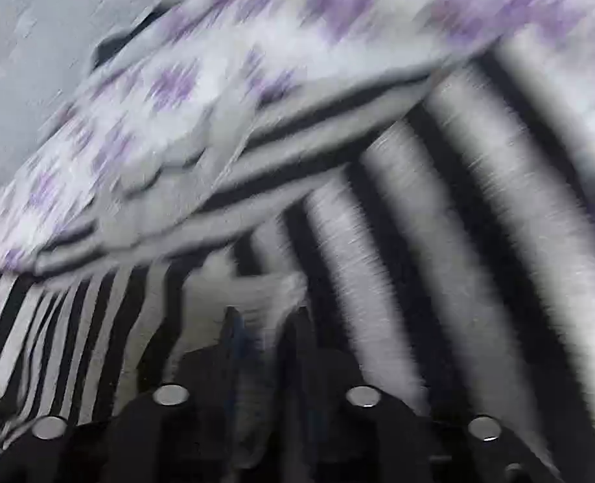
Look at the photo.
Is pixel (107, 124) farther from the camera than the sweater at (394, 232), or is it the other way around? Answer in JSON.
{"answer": "pixel (107, 124)"}
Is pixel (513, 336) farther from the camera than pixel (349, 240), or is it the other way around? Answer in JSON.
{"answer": "pixel (349, 240)"}
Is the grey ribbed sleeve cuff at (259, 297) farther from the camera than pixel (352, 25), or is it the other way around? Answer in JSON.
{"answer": "pixel (352, 25)"}
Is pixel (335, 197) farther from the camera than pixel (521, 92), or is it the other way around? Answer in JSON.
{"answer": "pixel (335, 197)"}
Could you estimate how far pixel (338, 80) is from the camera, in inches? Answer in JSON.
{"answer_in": 7.1}
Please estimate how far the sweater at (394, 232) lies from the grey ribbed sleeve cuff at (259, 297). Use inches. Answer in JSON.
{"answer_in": 1.9}
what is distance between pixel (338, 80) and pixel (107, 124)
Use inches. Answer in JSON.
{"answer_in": 10.3}
